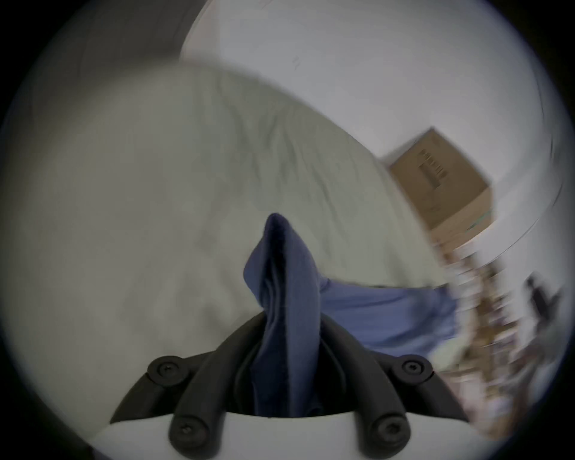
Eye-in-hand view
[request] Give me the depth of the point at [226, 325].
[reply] The depth of the point at [226, 325] is 11 centimeters.
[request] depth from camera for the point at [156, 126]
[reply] From the lens, the point at [156, 126] is about 16 centimeters away.
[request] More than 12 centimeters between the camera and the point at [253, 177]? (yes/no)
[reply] yes
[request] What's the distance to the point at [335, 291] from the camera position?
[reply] From the viewpoint of this photo, the point at [335, 291] is 18 centimeters away.
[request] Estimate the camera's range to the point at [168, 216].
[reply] The camera is separated from the point at [168, 216] by 13 centimeters.
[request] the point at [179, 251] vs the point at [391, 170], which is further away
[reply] Of the two, the point at [179, 251] and the point at [391, 170], the farther is the point at [391, 170].
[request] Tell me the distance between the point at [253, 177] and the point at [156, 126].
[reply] The point at [253, 177] and the point at [156, 126] are 16 centimeters apart.
